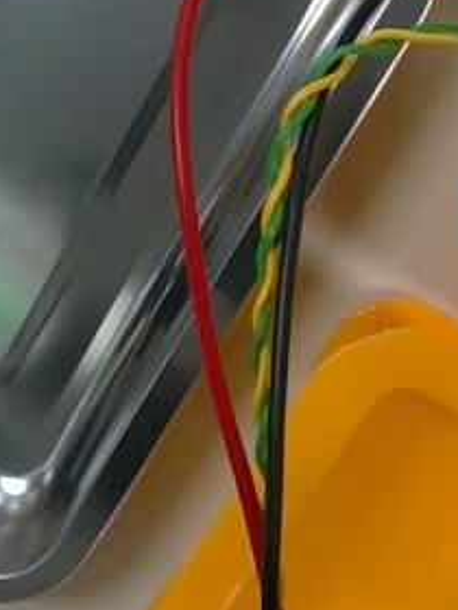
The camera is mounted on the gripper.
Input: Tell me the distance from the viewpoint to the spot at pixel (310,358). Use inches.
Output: About 10.7 in
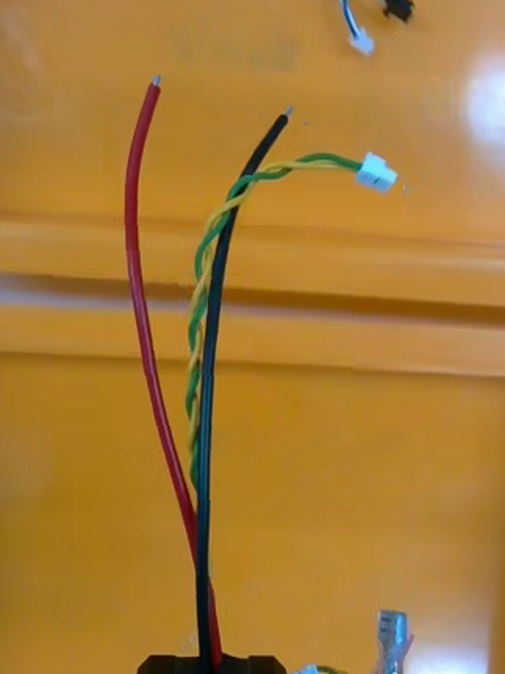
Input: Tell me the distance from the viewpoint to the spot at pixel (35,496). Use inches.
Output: About 10.3 in
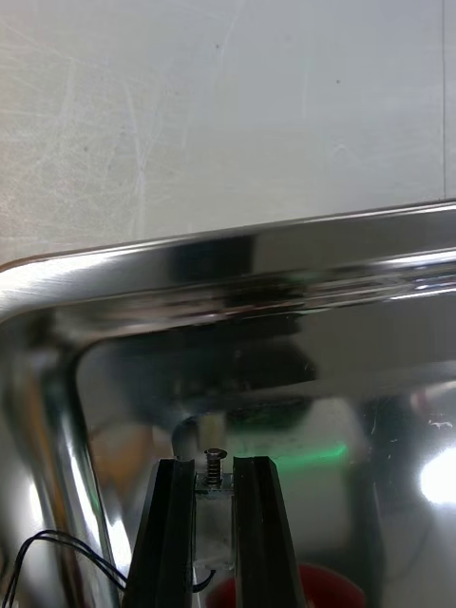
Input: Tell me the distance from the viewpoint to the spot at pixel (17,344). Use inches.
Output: About 4.0 in
